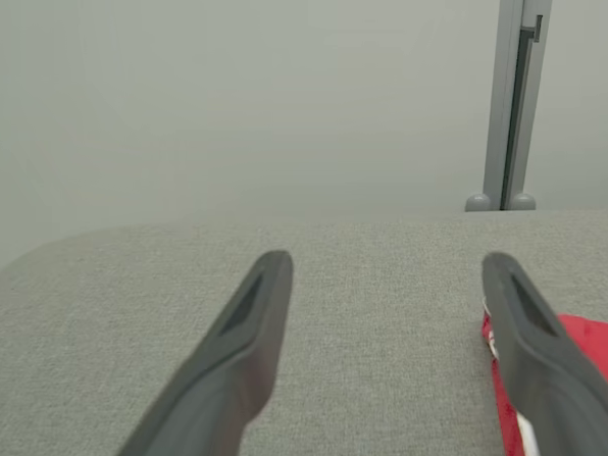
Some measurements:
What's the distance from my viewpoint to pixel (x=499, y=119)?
70.7 centimetres
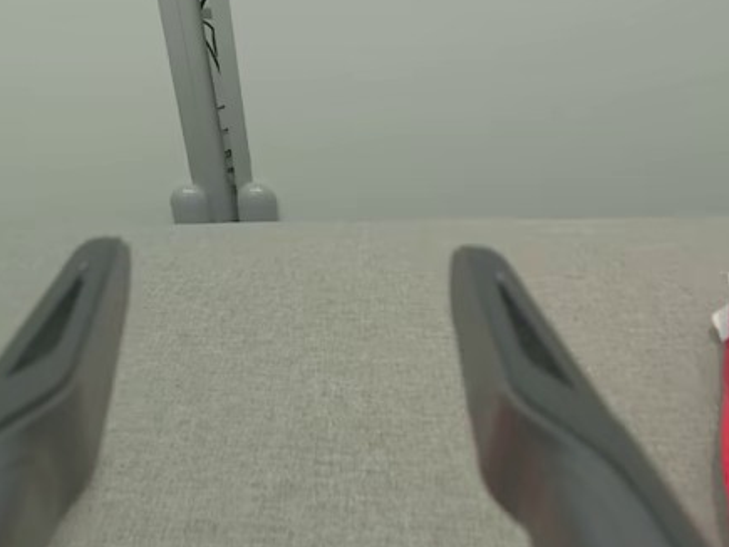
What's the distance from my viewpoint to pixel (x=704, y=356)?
36.9 centimetres
